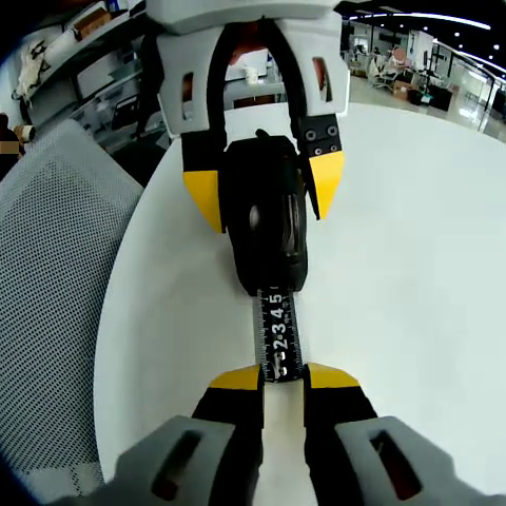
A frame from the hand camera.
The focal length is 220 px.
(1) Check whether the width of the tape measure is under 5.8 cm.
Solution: Yes.
